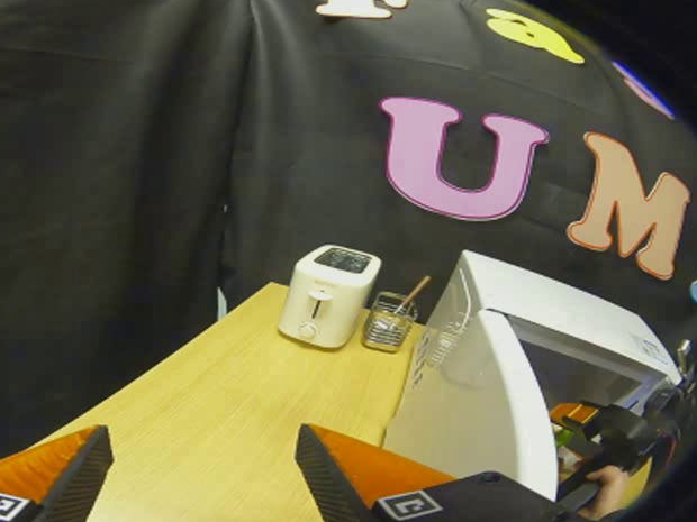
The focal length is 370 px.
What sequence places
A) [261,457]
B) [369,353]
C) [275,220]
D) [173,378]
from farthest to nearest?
[275,220], [369,353], [173,378], [261,457]

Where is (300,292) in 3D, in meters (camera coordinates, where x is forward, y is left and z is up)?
(0.571, 0.076, -0.057)

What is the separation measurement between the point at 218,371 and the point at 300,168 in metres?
0.493

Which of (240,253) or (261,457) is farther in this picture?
(240,253)

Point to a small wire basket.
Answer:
(389,322)

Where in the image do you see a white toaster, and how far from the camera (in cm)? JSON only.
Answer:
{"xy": [328, 294], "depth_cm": 56.2}

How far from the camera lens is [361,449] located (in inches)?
4.55

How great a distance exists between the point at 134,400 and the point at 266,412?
174 millimetres

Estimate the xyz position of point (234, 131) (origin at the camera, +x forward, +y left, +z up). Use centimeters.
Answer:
(69.9, 21.9, 32.0)

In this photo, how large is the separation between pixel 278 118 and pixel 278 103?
38 mm

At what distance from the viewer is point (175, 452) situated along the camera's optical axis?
0.985 ft

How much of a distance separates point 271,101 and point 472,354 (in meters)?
0.663

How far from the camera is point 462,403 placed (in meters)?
0.290

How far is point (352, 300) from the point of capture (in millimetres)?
572

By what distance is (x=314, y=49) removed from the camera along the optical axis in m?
0.651

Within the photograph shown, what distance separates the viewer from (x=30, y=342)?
1.209ft

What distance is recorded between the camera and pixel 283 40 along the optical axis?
65.2cm

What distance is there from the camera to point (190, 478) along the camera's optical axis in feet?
0.902
